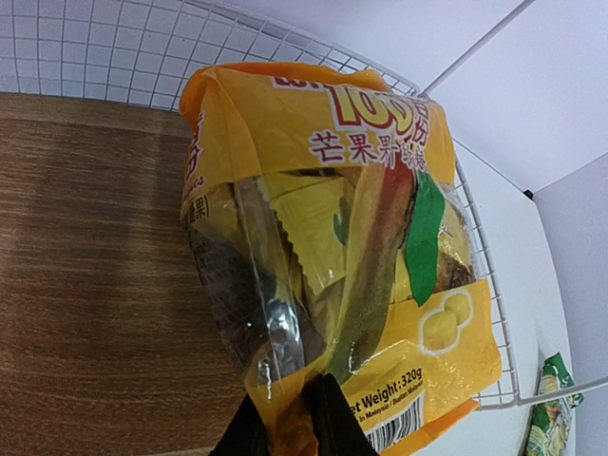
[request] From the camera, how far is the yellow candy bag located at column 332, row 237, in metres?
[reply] 0.089
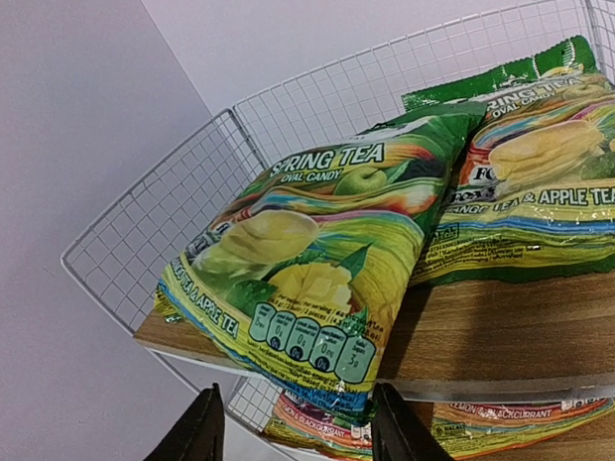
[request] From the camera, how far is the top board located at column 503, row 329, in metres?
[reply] 0.092
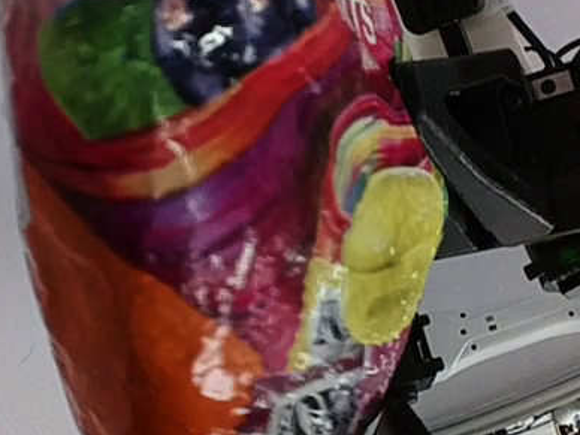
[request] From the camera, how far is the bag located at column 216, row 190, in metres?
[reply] 0.046
